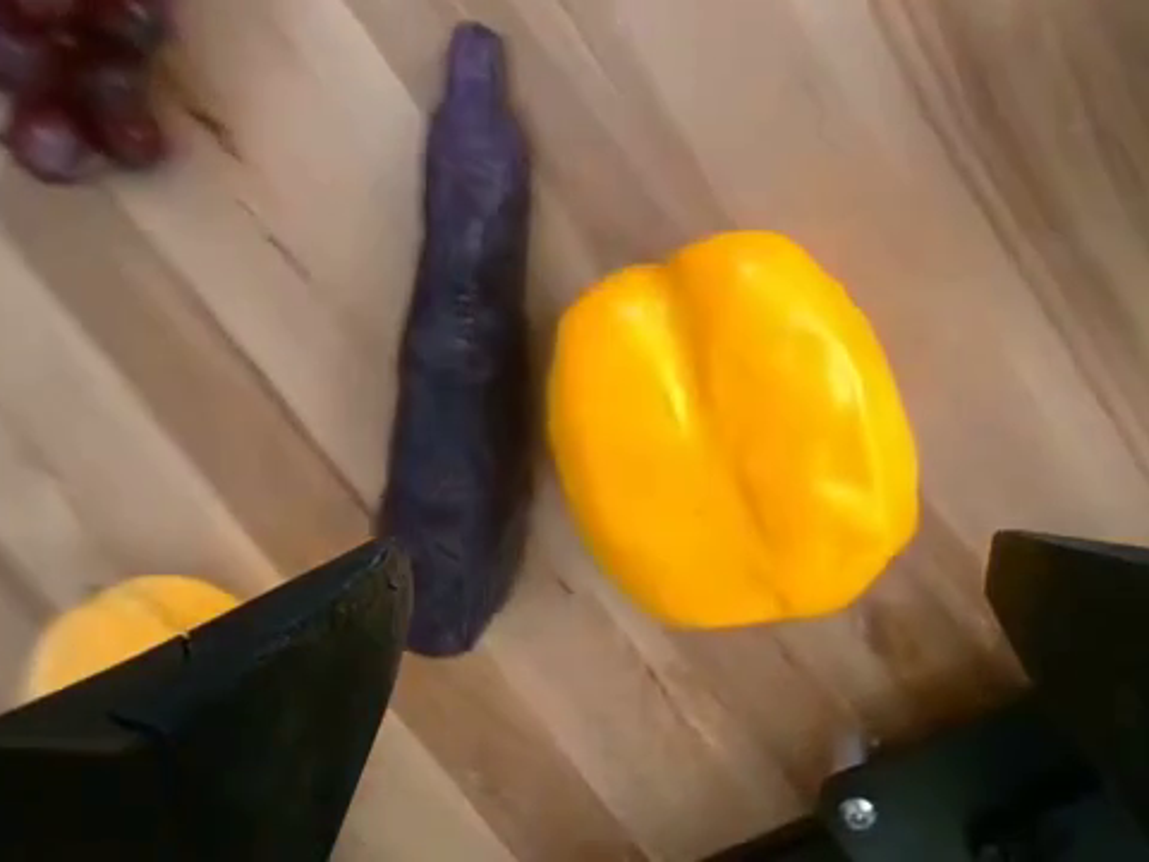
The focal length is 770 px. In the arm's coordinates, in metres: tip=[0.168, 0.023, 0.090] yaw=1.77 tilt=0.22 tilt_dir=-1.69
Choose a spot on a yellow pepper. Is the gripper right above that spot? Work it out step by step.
Yellow pepper: pixel (736, 429)
Spot straight below the gripper: (732, 473)
Gap right in the picture ≈ 0.001 m
Gap up in the picture ≈ 0.008 m
Picture right, in the arm's axes = (cos(yaw), sin(yaw)) = (cos(1.77), sin(1.77)) = (-0.198, 0.980)
Picture up, in the arm's axes = (-sin(yaw), cos(yaw)) = (-0.980, -0.198)
Move = gap right · picture right + gap up · picture up = 0.001 · (-0.198, 0.980) + 0.008 · (-0.980, -0.198) = (-0.008, -0.001) m
Goal = tip + move = (0.168, 0.023) + (-0.008, -0.001) = (0.160, 0.022) m
Length of the move = √((-0.008)² + (-0.001)²) = 0.008 m
Lined up (within 0.02 m)? 0.008 < 0.02, so yes
